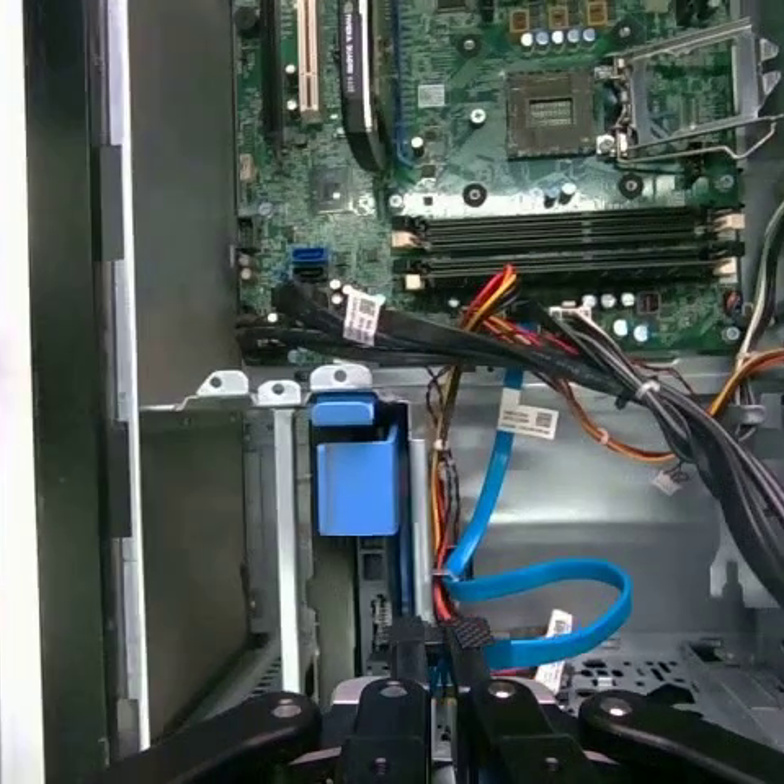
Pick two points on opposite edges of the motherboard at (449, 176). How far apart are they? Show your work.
Real size: about 24.3 cm
Endpoints: (239, 176), (739, 176)
Size in the image = 739 - 239 = 500 px
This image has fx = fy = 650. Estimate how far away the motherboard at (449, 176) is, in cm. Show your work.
Depth = focal length * real size / size in the image = 650 * 24.3 / 500 = 31.6 cm
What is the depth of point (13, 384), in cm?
36.5
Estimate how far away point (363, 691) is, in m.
0.115
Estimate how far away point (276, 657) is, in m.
0.297
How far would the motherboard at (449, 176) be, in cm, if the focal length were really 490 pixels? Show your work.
Depth = focal length * real size / size in the image = 490 * 24.3 / 500 = 23.8 cm
